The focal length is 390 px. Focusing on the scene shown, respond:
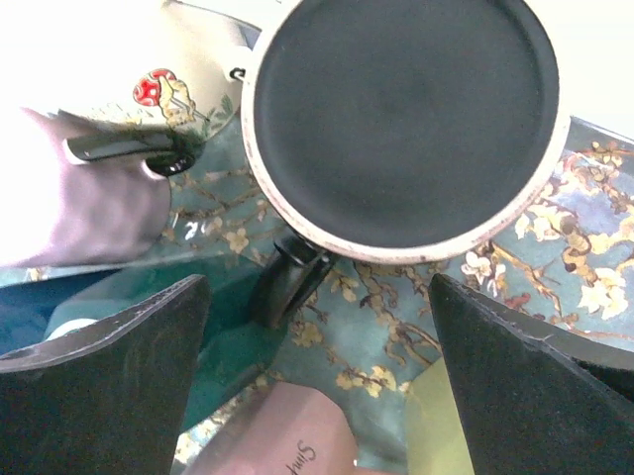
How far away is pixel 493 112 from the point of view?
115mm

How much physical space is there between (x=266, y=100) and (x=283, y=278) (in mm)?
68

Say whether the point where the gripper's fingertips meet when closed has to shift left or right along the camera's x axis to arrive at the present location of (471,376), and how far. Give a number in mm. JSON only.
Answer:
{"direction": "right", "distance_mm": 44}

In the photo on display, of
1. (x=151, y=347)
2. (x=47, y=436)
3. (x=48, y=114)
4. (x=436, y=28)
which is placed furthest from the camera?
(x=48, y=114)

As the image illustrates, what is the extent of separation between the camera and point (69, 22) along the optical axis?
0.147 meters

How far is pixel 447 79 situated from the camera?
118mm

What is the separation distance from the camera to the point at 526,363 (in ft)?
0.266

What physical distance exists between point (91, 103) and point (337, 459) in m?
0.209

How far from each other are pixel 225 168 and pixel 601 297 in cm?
23.2

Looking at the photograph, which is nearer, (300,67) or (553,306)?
(300,67)

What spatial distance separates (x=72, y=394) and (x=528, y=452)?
9.1cm

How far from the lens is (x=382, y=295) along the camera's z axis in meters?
0.231

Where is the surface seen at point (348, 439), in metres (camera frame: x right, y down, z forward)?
(0.015, 0.115, 0.221)

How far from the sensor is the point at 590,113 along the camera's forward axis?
0.212m

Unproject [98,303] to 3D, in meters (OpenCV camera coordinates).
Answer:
(-0.083, 0.024, 0.143)

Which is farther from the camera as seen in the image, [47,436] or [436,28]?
[436,28]

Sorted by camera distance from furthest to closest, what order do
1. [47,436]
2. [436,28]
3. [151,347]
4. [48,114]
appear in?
[48,114], [436,28], [151,347], [47,436]

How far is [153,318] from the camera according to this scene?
10.1 centimetres

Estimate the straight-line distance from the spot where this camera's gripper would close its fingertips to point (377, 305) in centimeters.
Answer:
9.2

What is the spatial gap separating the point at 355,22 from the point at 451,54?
1.27 inches

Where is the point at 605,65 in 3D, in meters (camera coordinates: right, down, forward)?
(0.157, -0.096, 0.211)

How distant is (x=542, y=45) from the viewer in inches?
4.39

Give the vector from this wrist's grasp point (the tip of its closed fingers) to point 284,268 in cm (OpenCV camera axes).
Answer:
(-1.3, -0.6, 0.3)

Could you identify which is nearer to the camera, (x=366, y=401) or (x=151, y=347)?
(x=151, y=347)

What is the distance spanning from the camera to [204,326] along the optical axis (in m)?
0.146

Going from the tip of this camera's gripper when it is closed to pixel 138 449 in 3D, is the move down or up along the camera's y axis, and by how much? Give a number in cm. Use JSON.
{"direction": "down", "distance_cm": 3.3}
